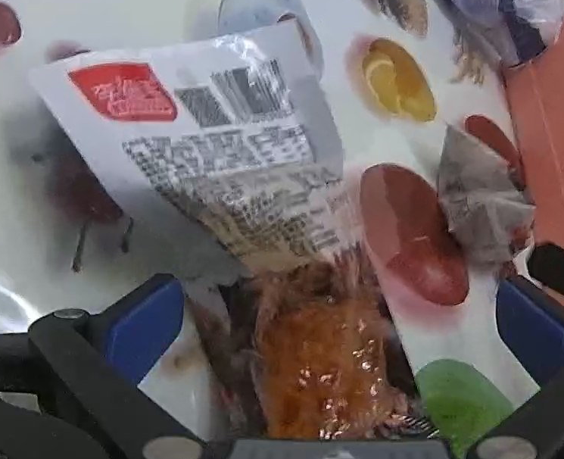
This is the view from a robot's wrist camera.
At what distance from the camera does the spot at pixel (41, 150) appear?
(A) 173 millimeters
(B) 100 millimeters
(A)
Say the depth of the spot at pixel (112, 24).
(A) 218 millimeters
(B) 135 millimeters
(A)
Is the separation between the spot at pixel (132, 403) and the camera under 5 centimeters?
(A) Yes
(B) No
(B)
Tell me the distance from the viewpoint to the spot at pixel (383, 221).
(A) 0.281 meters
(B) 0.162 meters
(A)
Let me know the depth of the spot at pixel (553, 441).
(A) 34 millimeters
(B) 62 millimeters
(B)
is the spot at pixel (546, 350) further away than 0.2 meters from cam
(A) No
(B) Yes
(A)
